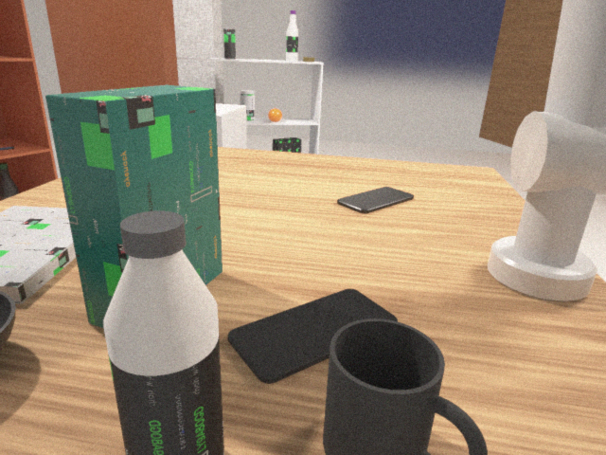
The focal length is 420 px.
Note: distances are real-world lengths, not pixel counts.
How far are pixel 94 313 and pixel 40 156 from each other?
1400 millimetres

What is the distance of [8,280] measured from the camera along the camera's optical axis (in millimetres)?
445

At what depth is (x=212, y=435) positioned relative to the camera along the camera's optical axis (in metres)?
0.25

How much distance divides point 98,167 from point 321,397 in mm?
257

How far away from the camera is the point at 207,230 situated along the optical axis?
0.47 metres

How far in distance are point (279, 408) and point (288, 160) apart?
0.79m

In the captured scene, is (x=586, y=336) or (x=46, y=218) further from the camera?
(x=46, y=218)

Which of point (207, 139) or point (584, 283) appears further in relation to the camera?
point (584, 283)

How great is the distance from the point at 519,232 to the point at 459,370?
226 mm

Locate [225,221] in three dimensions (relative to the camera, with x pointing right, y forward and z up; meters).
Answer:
(-0.123, 0.673, 0.010)

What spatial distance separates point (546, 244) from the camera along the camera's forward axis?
486mm

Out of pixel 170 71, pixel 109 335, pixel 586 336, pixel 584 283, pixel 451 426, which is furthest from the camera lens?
pixel 170 71

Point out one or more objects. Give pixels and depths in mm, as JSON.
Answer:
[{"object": "book", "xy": [32, 248], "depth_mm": 514}, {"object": "bottle", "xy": [164, 344], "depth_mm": 204}, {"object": "phone", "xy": [375, 199], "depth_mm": 776}]

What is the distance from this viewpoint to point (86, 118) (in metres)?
0.32

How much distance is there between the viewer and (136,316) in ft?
0.67

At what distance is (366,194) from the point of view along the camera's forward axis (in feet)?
2.62

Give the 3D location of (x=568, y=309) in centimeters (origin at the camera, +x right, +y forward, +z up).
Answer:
(29.8, 47.2, -9.2)

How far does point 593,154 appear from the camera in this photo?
1.418 feet
